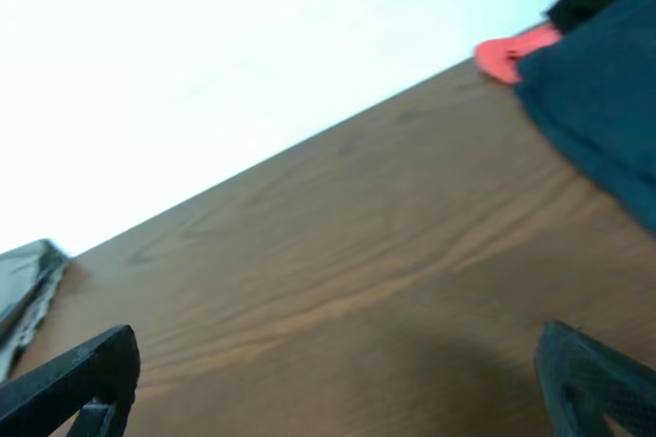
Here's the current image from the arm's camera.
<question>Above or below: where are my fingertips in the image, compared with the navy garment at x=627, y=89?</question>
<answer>below</answer>
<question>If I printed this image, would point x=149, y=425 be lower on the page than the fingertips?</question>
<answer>yes</answer>
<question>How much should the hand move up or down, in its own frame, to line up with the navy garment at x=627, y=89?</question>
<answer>up by 0.027 m</answer>
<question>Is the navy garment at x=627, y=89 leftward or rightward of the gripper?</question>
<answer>right</answer>
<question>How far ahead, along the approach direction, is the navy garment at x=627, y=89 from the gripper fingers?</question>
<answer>approx. 0.258 m</answer>
